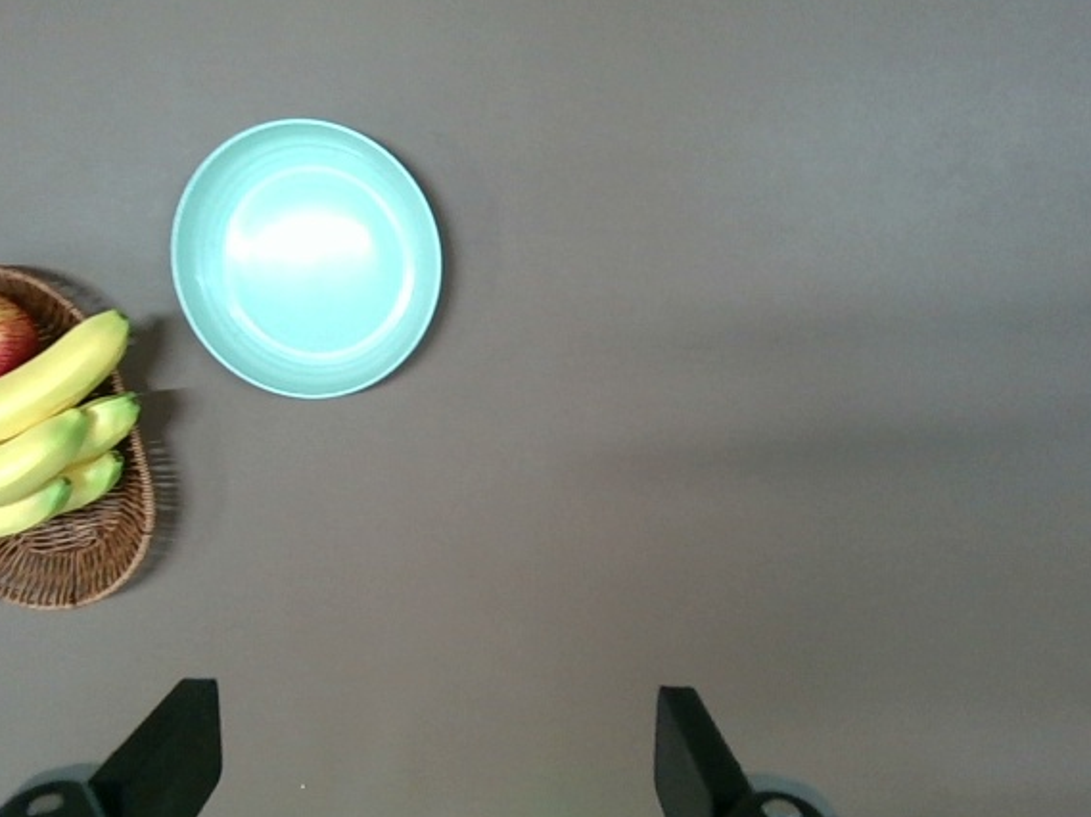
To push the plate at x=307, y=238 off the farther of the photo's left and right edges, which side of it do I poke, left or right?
left
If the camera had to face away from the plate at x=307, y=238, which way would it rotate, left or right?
right
